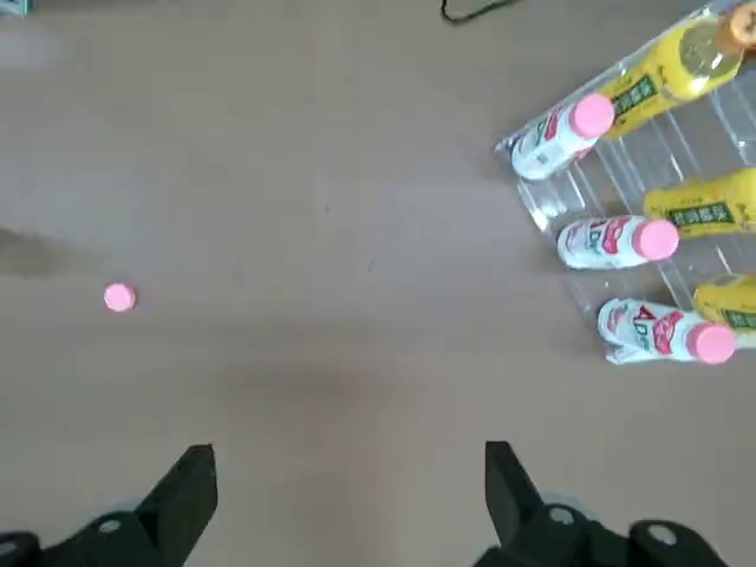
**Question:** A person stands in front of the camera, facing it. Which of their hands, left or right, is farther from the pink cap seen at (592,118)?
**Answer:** Right

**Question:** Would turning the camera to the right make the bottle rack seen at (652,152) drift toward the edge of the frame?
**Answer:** No

